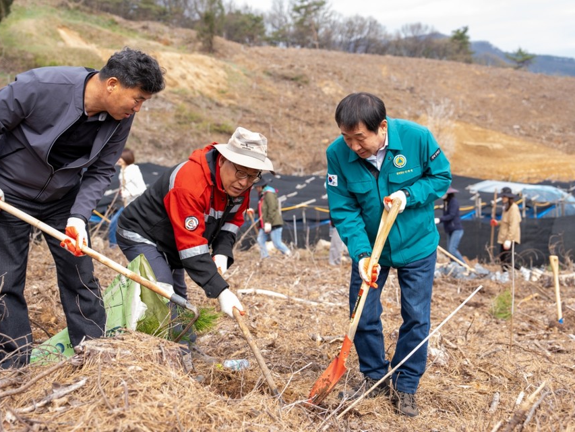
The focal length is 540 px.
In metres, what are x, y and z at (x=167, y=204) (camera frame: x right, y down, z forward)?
(-0.64, -0.06, 2.90)

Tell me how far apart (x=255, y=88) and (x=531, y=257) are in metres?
19.1

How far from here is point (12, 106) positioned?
8.95ft

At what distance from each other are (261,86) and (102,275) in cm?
2244

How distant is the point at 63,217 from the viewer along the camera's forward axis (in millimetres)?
3190

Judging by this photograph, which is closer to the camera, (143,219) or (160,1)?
(143,219)

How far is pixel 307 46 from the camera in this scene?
4501 centimetres

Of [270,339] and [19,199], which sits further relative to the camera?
[270,339]

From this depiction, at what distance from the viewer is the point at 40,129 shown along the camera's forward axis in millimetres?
2846

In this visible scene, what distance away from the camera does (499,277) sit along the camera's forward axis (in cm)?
766

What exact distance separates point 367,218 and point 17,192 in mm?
1945

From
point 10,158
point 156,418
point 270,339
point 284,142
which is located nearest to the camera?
point 156,418

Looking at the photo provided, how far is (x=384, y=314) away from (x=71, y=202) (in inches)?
116

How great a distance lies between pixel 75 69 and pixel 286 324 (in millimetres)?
2560

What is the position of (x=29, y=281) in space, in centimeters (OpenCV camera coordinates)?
(-233, 59, 489)

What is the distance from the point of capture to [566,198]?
12332 mm

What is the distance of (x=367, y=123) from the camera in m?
2.79

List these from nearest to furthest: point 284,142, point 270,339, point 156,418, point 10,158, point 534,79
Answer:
point 156,418, point 10,158, point 270,339, point 284,142, point 534,79

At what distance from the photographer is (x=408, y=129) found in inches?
118

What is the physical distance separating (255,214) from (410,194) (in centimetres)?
799

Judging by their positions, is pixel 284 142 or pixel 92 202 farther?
pixel 284 142

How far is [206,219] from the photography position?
9.92ft

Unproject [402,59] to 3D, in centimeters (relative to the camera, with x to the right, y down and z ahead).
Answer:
(791, -1076, 3729)
